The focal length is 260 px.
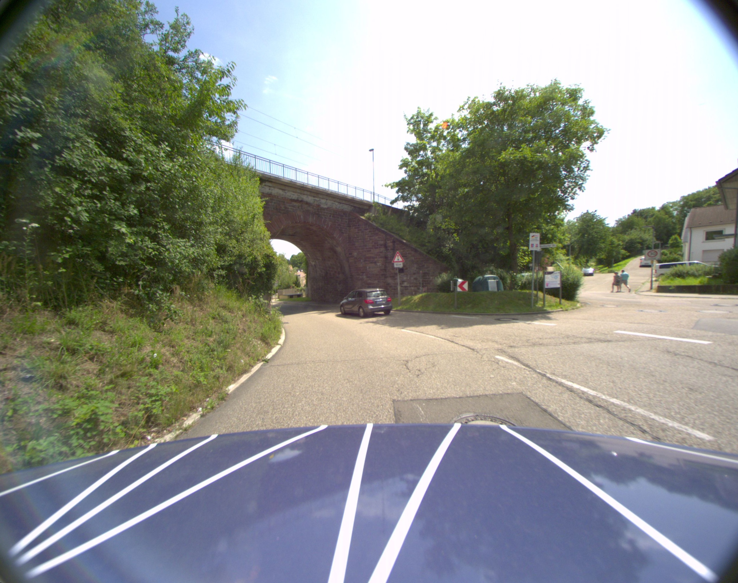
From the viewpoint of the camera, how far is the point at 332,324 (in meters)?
13.1

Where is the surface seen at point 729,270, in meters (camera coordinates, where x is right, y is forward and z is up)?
(21.18, 15.27, 1.41)

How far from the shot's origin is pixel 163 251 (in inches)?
195

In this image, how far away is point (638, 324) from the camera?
8160 mm

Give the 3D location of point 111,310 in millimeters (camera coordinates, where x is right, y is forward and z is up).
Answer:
(-4318, 4318, -275)

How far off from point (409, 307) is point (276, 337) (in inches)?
365

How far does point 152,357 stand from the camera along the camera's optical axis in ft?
12.1

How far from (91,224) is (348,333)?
770 cm

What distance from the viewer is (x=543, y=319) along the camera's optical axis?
10226 mm

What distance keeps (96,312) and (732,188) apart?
111ft

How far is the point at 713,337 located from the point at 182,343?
11517 millimetres

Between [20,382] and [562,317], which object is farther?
[562,317]

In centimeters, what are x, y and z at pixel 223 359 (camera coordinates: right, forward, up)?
(-273, 482, -120)

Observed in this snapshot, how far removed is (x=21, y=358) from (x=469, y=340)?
807 centimetres

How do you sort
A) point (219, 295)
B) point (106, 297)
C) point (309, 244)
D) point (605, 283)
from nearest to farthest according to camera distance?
point (106, 297)
point (219, 295)
point (309, 244)
point (605, 283)

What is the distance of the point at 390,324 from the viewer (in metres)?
11.7

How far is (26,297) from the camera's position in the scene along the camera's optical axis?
332cm

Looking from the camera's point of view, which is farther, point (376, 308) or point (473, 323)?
point (376, 308)

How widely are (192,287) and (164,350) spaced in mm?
2828

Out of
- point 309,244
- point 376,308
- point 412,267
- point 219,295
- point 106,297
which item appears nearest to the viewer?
point 106,297

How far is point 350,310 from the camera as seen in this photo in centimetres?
1540

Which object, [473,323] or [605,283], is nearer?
[473,323]

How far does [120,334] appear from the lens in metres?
3.93
